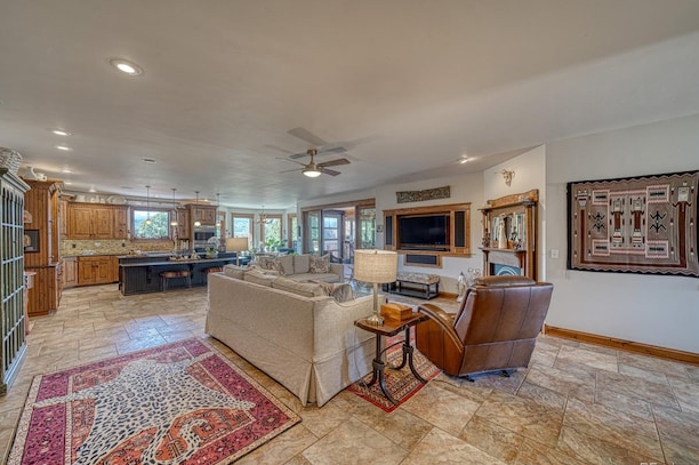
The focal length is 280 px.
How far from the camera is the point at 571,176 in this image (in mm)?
3825

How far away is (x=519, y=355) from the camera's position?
2.81 m

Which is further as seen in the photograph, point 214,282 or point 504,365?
point 214,282

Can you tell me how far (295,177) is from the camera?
623 cm

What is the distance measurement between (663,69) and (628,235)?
2040 millimetres

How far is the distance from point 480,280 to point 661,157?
2.87 meters

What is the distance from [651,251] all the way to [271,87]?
15.1 feet

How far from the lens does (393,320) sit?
258cm

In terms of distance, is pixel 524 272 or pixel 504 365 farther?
pixel 524 272

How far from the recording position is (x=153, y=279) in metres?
6.85

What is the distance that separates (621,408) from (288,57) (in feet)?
12.7

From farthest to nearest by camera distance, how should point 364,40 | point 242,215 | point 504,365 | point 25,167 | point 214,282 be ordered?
point 242,215, point 25,167, point 214,282, point 504,365, point 364,40

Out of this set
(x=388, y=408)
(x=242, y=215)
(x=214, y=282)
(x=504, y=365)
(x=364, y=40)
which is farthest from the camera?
(x=242, y=215)

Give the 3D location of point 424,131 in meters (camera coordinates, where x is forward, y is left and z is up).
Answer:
(3.48, -0.92, 1.24)

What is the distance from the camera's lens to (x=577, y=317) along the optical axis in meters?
3.80

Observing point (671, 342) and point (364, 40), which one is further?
point (671, 342)

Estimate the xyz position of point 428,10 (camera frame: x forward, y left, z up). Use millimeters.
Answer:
(1636, -457, 1282)

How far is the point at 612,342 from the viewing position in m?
3.56

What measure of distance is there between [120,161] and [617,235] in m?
7.54

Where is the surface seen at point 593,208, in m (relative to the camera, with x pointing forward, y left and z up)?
(3.68, -3.17, 0.31)

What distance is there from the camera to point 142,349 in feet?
11.4

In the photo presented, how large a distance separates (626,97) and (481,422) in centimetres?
325

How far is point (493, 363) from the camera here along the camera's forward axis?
2.74 m
